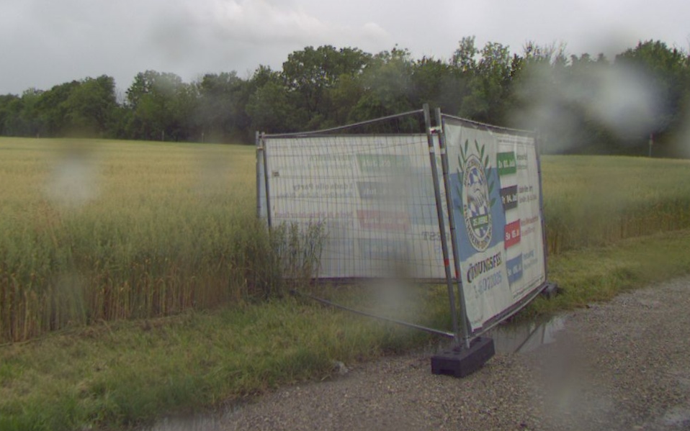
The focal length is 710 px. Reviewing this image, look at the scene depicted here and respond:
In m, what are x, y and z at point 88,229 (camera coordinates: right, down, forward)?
(-2.64, 0.15, 7.13)

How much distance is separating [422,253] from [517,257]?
1.77 m

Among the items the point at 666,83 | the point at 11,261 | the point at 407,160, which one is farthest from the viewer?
the point at 666,83

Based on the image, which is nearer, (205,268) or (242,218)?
(205,268)

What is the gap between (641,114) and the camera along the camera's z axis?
72767 mm

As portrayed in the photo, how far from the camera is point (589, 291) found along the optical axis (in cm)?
930

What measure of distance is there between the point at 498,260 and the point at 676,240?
941 cm

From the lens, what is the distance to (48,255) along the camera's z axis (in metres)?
6.38

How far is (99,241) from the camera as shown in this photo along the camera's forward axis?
24.1ft

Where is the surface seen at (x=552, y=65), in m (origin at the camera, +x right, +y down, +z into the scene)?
(22.56, -16.11, 81.67)

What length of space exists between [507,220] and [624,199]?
9.17 m

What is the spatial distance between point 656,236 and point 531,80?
69.1m

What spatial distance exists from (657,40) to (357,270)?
247ft

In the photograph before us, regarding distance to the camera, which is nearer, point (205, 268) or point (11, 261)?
point (11, 261)

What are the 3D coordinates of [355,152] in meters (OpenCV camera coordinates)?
(0.11, -0.76, 8.96)

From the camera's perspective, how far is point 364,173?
9012 millimetres

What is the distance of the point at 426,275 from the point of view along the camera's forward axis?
30.1 feet

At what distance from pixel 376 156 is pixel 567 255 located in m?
4.84

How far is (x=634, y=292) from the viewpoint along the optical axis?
368 inches

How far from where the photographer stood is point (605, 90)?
75292mm

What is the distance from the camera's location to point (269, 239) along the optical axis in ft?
27.1

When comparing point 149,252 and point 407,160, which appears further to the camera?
point 407,160

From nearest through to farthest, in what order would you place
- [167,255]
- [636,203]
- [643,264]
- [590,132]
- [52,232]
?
[52,232]
[167,255]
[643,264]
[636,203]
[590,132]
